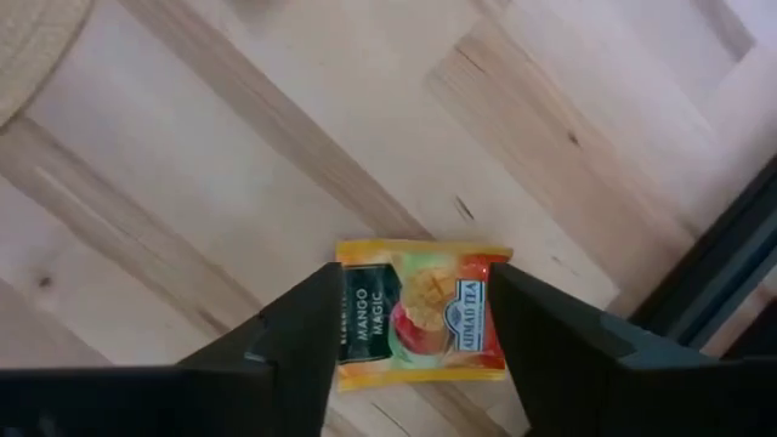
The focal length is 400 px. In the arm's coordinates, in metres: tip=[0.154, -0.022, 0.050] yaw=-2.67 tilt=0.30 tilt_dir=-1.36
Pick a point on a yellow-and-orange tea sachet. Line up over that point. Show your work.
Yellow-and-orange tea sachet: pixel (423, 312)
Where the gripper would land: (401, 250)
Error right in the picture ≈ 0.009 m
Error up in the picture ≈ -0.026 m
Picture right, in the arm's axes = (cos(yaw), sin(yaw)) = (cos(-2.67), sin(-2.67)) = (-0.891, -0.454)
Picture up, in the arm's axes = (-sin(yaw), cos(yaw)) = (0.454, -0.891)
Move = error right * picture right + error up * picture up = 0.009 * (-0.891, -0.454) + (-0.026) * (0.454, -0.891) = (-0.020, 0.019) m
New position = tip + move = (0.154, -0.022) + (-0.020, 0.019) = (0.134, -0.003) m
Distance to move = sqrt((-0.020)^2 + 0.019^2) = 0.028 m
Lined up before the move (within 0.02 m)? 0.028 >= 0.02, so no
